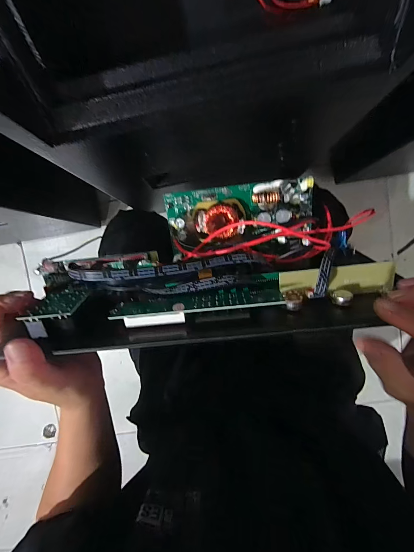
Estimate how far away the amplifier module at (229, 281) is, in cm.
26.1
